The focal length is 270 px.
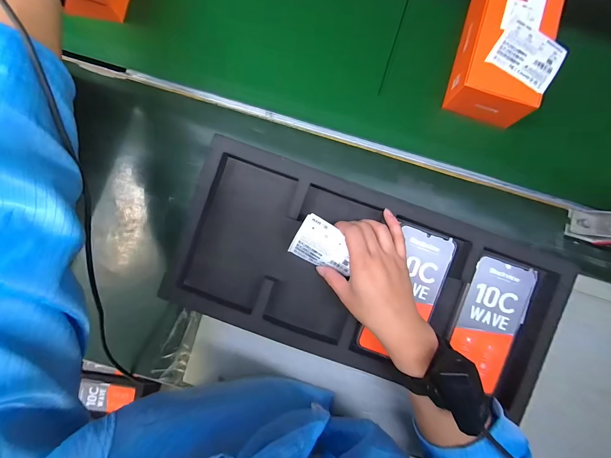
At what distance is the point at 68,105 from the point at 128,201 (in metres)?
0.151

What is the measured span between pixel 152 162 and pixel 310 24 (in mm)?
526

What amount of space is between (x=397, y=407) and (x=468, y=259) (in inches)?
8.63

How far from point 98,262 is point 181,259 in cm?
13.4

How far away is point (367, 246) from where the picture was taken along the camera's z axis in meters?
0.309

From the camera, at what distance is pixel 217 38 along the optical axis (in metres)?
0.687

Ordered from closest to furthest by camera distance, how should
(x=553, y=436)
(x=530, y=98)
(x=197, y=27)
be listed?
1. (x=530, y=98)
2. (x=553, y=436)
3. (x=197, y=27)

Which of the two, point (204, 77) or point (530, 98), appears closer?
point (530, 98)

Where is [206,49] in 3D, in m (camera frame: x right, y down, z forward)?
(-0.250, -0.457, 0.691)

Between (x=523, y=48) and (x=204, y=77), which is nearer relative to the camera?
(x=523, y=48)

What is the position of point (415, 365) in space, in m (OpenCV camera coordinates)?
(0.113, 0.140, 0.279)

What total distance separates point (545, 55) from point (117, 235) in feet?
2.042

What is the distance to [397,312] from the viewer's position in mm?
288

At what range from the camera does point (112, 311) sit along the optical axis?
0.381 m

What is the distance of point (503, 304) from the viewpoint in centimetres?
34.7

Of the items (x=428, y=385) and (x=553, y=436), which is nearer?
(x=428, y=385)

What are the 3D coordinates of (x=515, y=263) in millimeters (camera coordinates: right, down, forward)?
(265, 43, 342)

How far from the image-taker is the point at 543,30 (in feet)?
1.182

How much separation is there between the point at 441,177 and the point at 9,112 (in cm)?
44.7

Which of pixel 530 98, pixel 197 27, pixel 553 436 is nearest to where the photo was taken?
pixel 530 98

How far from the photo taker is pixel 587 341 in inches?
13.59

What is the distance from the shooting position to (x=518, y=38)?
0.353 m

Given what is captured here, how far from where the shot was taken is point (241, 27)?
67.9cm
